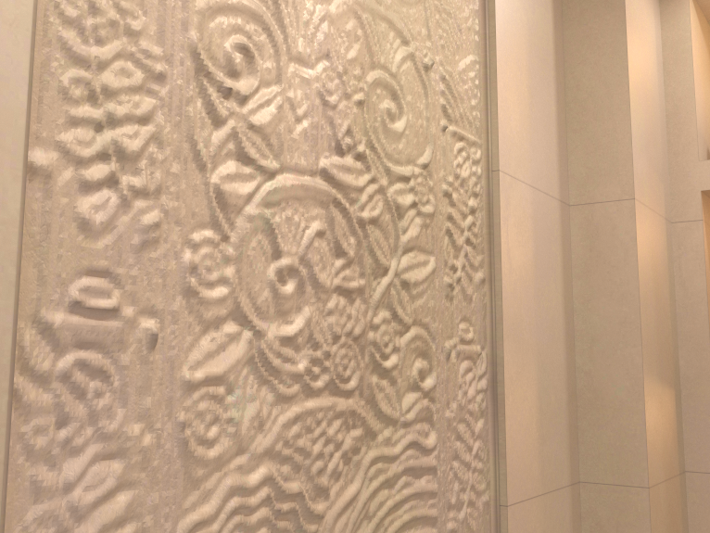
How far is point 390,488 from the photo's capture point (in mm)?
1264

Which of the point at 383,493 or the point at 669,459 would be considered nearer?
the point at 383,493

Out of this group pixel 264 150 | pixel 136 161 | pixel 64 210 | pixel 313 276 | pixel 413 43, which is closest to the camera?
pixel 64 210

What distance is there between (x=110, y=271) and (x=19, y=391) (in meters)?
0.15

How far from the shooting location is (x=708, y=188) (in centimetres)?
217

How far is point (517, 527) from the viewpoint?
1.59m

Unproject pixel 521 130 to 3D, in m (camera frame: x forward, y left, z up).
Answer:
(1.75, -0.35, 0.29)

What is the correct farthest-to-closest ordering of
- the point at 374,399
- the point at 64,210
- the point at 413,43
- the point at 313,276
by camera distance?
the point at 413,43 → the point at 374,399 → the point at 313,276 → the point at 64,210

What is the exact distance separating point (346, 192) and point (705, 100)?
156 cm

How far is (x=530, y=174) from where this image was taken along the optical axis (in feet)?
5.83

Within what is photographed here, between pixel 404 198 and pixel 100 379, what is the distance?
68 cm

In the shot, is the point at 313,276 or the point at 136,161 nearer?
the point at 136,161

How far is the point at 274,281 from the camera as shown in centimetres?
104

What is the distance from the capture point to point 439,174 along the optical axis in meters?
1.47

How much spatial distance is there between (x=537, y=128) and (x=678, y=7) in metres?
0.76

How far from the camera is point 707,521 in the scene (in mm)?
2099

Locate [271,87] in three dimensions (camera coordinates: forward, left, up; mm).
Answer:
(1073, 111, 236)

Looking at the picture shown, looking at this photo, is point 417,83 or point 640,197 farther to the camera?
point 640,197

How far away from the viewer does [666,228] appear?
2.16m

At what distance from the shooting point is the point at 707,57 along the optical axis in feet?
7.98

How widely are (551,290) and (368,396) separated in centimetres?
76

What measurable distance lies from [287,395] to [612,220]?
1.14 meters

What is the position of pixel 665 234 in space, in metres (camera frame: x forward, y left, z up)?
(2.15, -0.80, 0.08)
